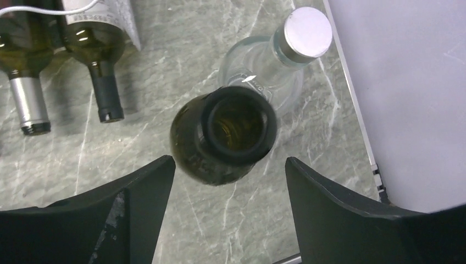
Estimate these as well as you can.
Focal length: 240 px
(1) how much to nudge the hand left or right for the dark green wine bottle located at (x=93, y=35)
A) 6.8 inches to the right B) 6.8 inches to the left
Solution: B)
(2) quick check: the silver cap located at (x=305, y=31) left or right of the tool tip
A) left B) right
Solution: B)
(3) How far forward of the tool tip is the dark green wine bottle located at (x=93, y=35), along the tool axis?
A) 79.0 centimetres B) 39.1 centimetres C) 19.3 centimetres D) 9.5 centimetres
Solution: C)
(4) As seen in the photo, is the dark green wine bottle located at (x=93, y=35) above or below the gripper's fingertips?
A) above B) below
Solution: A)
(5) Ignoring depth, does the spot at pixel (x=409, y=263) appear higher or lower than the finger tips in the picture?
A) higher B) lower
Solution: B)
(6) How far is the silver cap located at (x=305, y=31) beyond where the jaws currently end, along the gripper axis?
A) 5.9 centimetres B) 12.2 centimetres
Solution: A)
